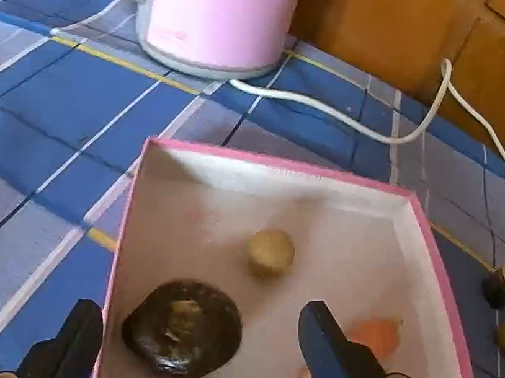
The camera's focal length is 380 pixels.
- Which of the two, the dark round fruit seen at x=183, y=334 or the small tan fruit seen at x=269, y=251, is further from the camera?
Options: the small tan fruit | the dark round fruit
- the small tan fruit
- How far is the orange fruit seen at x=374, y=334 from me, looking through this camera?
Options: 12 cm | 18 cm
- 18 cm
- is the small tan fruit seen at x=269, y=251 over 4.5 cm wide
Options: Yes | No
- No
